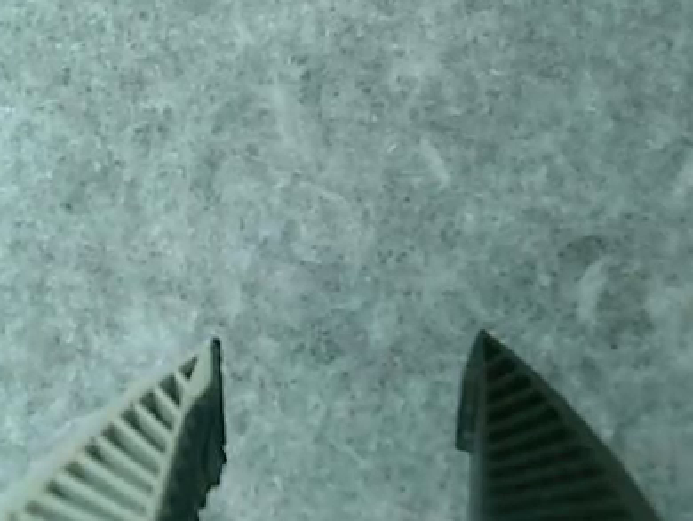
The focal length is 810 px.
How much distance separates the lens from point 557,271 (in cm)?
15.6

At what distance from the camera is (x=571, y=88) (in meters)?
0.160

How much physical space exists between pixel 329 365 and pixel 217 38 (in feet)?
0.225

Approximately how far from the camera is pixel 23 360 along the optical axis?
0.152 meters

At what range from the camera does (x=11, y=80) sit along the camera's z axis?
158 millimetres

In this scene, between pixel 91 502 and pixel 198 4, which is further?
pixel 198 4

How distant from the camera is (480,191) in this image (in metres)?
0.157

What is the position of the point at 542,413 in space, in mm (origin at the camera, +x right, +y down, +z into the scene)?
(26, 20, 110)

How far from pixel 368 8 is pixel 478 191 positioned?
0.140 ft

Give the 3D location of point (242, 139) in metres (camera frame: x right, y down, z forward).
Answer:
(-0.020, -0.024, 0.157)

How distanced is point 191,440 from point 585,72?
0.347 feet

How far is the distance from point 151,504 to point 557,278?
0.304ft

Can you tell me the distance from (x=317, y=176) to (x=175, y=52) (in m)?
0.038

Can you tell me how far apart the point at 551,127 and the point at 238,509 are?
9.4 centimetres

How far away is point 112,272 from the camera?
154 millimetres

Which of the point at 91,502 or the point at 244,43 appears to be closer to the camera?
the point at 91,502

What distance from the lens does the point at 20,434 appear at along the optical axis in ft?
0.497

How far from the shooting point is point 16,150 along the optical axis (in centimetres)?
15.6

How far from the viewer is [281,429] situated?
0.153 m

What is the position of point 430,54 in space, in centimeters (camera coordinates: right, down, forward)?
(1.7, -4.1, 16.1)
